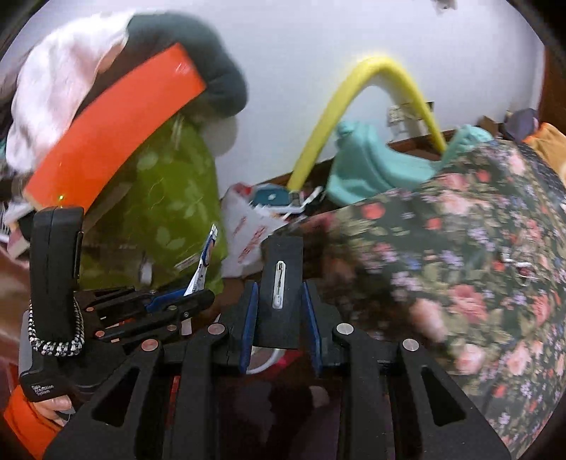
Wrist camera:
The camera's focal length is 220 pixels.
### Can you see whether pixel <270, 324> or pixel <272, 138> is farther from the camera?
pixel <272, 138>

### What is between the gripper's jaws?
A flat, dark rectangular object is between the jaws.

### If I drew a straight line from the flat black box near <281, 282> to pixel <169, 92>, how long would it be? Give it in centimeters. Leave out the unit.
27.2

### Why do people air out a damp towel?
Airing it helps it dry and keeps it from smelling musty.

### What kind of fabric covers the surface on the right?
It is covered with a dark fabric printed with flowers.

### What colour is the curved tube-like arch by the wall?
The arch is yellow.

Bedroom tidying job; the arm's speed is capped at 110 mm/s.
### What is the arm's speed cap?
110 mm/s

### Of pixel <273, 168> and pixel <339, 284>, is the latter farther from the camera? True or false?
false

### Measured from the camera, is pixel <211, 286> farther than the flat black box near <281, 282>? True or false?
true

